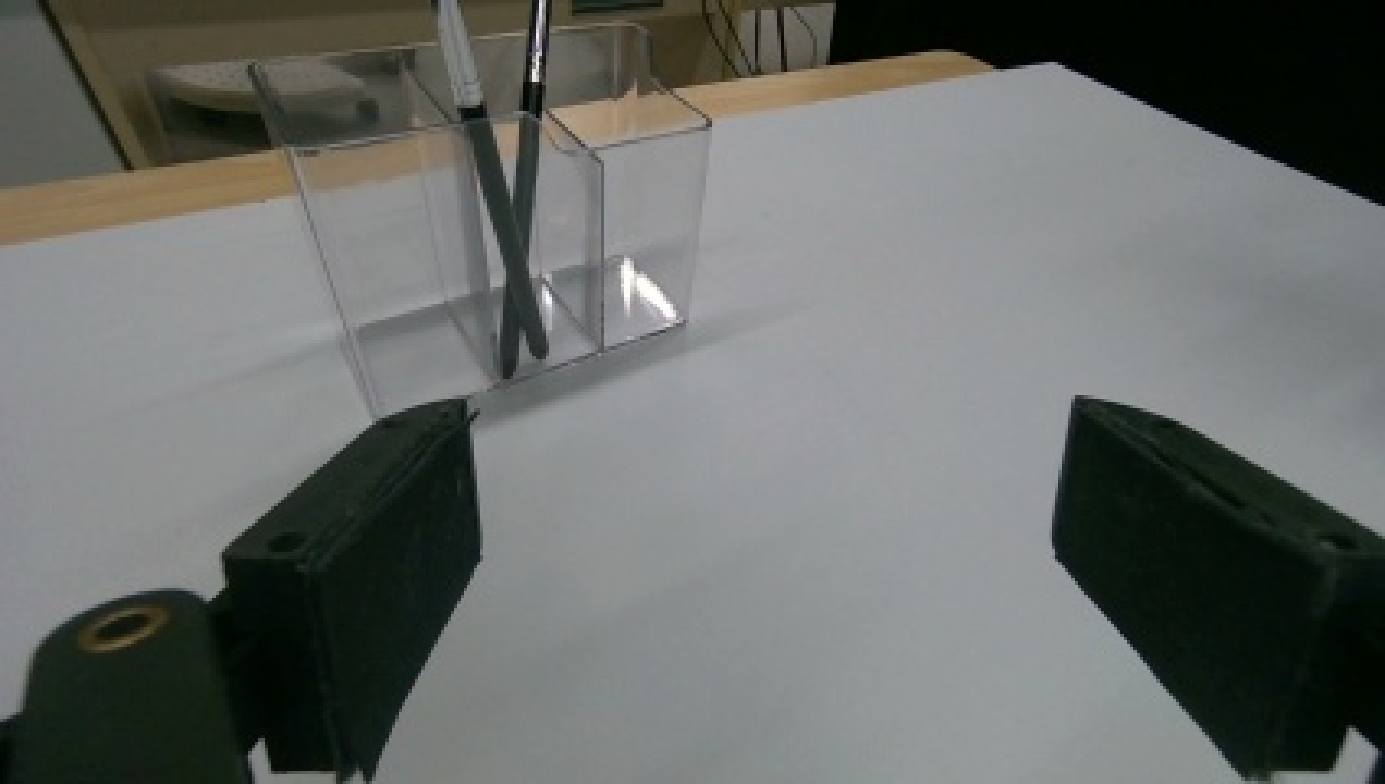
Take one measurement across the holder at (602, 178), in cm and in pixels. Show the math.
True span ≈ 12.6 cm
Edge pixels: (317, 243), (710, 120)
Apparent span = √((710 - 317)² + (243 - 120)²) = 412 px
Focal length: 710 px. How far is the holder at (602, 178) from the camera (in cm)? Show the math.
Depth = focal length · true span / apparent span = 710 · 12.6 / 412 = 21.7 cm
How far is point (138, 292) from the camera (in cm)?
27.9
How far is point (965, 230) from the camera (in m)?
0.375
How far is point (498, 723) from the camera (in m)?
0.175
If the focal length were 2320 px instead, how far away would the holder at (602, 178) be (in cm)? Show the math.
Depth = focal length · true span / apparent span = 2320 · 12.6 / 412 = 71.0 cm
